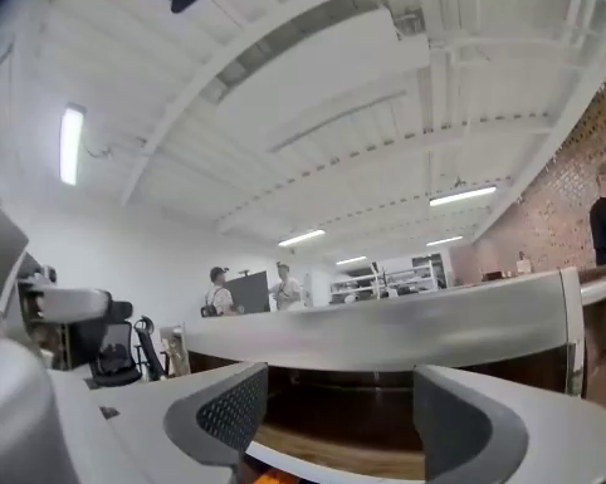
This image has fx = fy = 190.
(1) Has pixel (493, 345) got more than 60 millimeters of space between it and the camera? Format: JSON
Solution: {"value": true}
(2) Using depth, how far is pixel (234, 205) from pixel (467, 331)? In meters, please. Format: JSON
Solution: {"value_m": 3.718}
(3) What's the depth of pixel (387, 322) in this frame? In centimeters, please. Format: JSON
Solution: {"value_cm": 17.3}
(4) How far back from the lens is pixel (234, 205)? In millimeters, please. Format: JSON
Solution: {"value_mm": 3486}
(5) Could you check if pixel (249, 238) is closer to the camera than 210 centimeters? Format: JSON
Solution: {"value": false}
